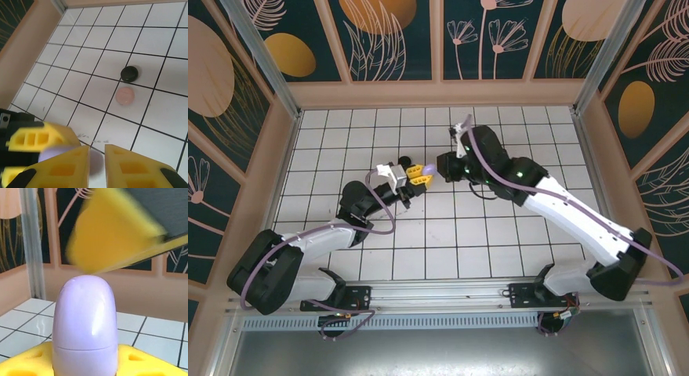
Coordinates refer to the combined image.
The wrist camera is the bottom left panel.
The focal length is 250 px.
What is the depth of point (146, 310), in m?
0.764
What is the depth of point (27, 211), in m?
0.839
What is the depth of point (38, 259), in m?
0.885
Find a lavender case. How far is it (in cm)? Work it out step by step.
Location: (84, 322)
Endpoints: (52, 346), (117, 346)
Apparent size = 117 - 52 = 65 px
Real size: about 1.9 cm
Depth = focal length * real size / apparent size = 250 * 1.9 / 65 = 7.3 cm
